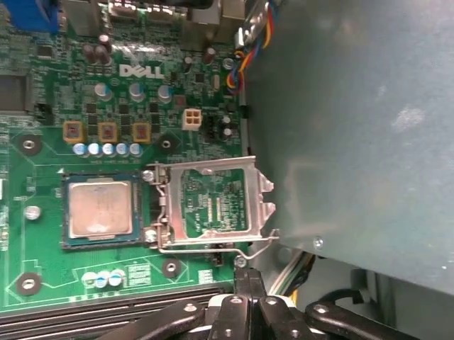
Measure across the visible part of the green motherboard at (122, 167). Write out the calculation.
Real span ≈ 16.6 cm
Endpoints: (122, 23), (122, 295)
Apparent span = 295 - 23 = 272 px
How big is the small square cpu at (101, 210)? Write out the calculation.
Real span ≈ 4.0 cm
Endpoints: (64, 212), (139, 210)
Apparent span = √((139 - 64)² + (212 - 210)²) = 75 px
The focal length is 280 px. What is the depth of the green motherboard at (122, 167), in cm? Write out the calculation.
Depth = focal length · real span / apparent span = 280 · 16.6 / 272 = 17.1 cm
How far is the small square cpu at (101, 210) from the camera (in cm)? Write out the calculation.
Depth = focal length · real span / apparent span = 280 · 4.0 / 75 = 14.9 cm
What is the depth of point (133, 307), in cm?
15.6
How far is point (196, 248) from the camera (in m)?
0.175
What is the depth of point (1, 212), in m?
0.148
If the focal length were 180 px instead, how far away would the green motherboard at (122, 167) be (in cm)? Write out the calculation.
Depth = focal length · real span / apparent span = 180 · 16.6 / 272 = 11.0 cm
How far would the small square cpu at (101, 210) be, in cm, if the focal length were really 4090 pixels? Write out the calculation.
Depth = focal length · real span / apparent span = 4090 · 4.0 / 75 = 218.1 cm
